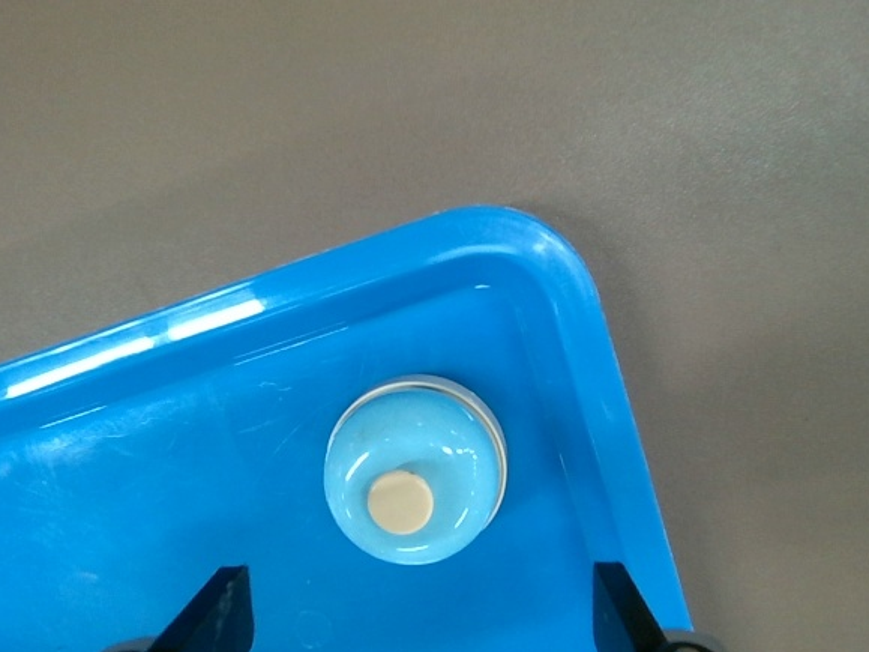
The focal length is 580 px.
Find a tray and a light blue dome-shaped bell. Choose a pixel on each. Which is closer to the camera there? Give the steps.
Tray: pixel (150, 449), depth ≈ 22.4 cm
Light blue dome-shaped bell: pixel (414, 473), depth ≈ 17.6 cm
Depths: 17.6 < 22.4
Closer to the camera: light blue dome-shaped bell
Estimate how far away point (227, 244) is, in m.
0.213
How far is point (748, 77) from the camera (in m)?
0.190
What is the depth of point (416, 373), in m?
0.211
